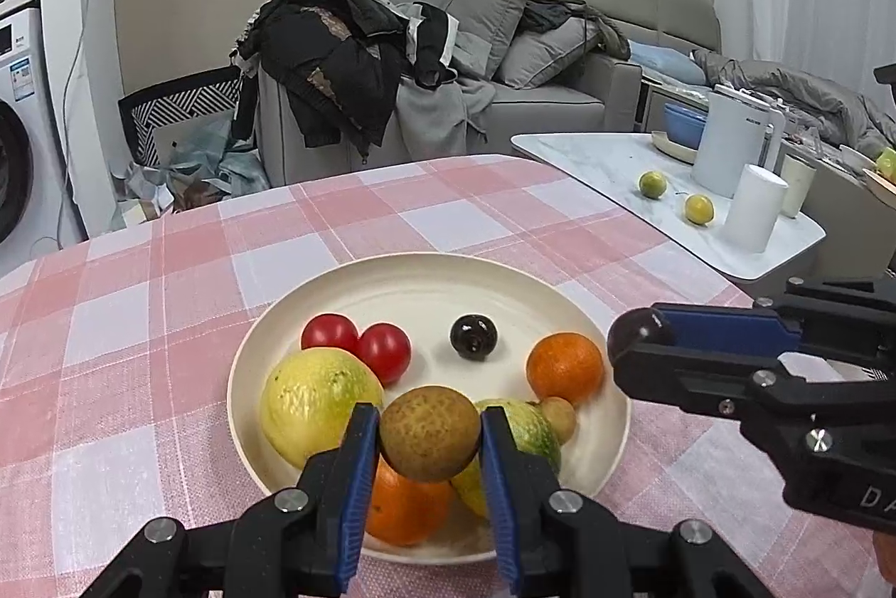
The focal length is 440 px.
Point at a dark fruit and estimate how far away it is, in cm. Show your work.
Location: (473, 337)
Edge pixels: (449, 332), (497, 341)
Size in the image = √((497 - 449)² + (341 - 332)²) = 49 px
Real size ≈ 3.1 cm
Distance = focal length × real size / size in the image = 440 × 3.1 / 49 = 27.8 cm
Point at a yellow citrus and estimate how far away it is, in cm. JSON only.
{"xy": [320, 403], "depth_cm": 18.3}
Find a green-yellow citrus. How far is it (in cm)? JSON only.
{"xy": [530, 428], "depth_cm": 18.0}
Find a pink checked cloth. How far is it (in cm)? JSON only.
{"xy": [85, 357], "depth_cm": 26.5}
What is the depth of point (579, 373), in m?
0.233
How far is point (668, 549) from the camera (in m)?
0.065
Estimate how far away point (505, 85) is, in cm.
174.7
